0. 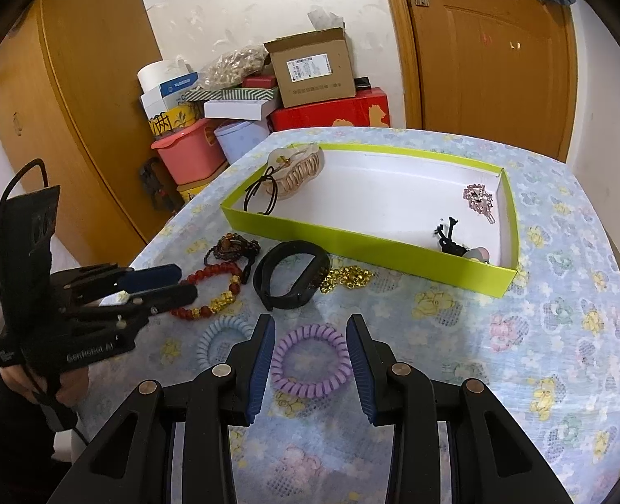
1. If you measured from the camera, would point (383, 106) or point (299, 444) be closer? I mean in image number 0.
Point (299, 444).
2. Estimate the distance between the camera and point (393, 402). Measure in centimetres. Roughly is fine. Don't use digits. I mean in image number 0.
Six centimetres.
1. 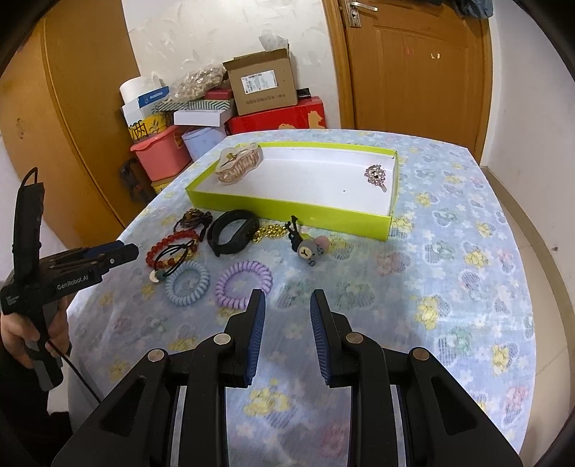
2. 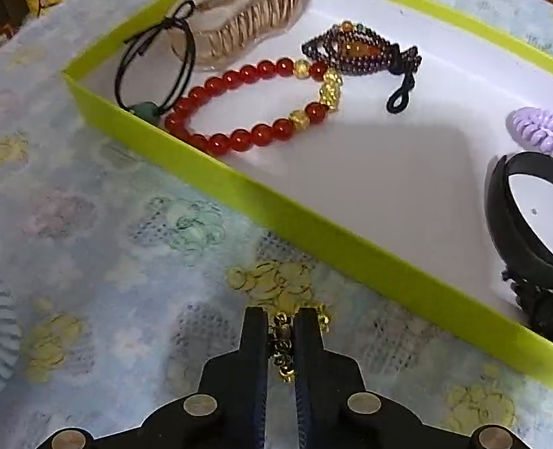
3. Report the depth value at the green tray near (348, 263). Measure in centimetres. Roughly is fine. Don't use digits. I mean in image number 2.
Fourteen centimetres.
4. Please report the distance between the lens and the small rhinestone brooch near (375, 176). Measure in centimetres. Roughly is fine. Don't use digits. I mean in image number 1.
Twenty-eight centimetres.
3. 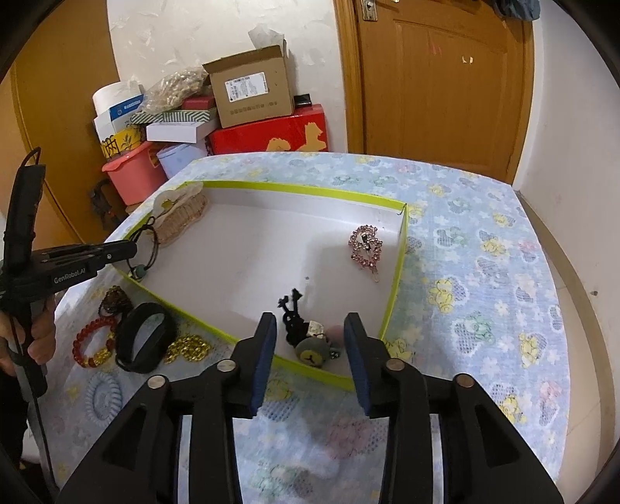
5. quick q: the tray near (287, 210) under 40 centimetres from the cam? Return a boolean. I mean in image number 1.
True
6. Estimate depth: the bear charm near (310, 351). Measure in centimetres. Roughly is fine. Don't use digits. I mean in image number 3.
Twelve centimetres.
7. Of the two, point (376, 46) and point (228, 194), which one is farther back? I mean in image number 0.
Point (376, 46).
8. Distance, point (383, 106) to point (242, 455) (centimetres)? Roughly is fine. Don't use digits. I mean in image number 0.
Eighty-nine centimetres.
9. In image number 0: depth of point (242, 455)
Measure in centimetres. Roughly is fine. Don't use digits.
Eleven centimetres.
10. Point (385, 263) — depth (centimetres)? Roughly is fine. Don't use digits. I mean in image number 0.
Nineteen centimetres.
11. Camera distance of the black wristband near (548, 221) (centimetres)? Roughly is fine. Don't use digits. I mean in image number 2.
Sixteen centimetres.
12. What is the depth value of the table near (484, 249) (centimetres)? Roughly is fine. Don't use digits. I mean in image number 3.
Eighteen centimetres.
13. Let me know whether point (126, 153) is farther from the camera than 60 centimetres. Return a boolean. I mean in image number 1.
True
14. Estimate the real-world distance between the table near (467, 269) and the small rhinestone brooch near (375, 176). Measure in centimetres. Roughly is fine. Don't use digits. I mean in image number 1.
Seventeen centimetres.
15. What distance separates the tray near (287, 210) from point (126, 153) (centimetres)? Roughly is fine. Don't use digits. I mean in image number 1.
Ninety-three centimetres.
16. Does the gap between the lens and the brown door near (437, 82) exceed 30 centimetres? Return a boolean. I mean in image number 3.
True
